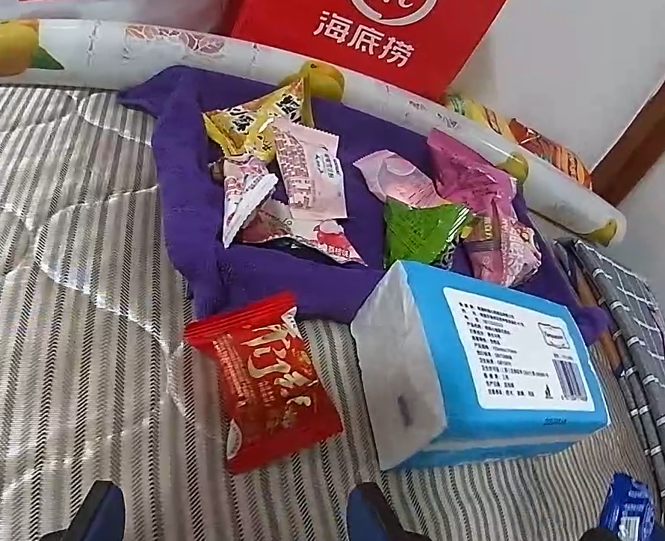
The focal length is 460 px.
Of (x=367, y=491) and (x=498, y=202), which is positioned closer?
(x=367, y=491)

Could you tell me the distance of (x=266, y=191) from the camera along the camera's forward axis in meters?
0.190

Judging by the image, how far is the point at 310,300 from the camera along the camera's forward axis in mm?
227

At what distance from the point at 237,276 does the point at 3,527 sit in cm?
14.4

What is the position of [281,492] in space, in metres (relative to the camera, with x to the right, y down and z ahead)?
(-0.020, 0.093, 0.177)

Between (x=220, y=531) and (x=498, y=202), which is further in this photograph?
(x=498, y=202)

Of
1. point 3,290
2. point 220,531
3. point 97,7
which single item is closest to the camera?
point 220,531

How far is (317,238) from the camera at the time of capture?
245 millimetres

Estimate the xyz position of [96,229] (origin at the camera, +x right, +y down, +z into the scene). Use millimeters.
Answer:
(-126, -27, 226)

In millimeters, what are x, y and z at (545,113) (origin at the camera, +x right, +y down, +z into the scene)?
(344, -261, 650)

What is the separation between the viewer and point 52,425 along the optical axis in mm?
149

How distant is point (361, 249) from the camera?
0.304 metres

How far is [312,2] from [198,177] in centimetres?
23.9

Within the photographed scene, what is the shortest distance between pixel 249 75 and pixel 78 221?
0.622 ft

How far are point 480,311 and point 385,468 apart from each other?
92mm

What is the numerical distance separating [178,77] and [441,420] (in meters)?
0.282

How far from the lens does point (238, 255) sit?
201 mm

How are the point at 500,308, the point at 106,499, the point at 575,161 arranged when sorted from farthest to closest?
1. the point at 575,161
2. the point at 500,308
3. the point at 106,499

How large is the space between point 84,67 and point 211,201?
188 mm

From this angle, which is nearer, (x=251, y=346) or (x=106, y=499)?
(x=106, y=499)

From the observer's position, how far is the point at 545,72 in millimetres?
592

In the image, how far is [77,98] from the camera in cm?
30.6

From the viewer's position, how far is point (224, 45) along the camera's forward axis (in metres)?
0.323
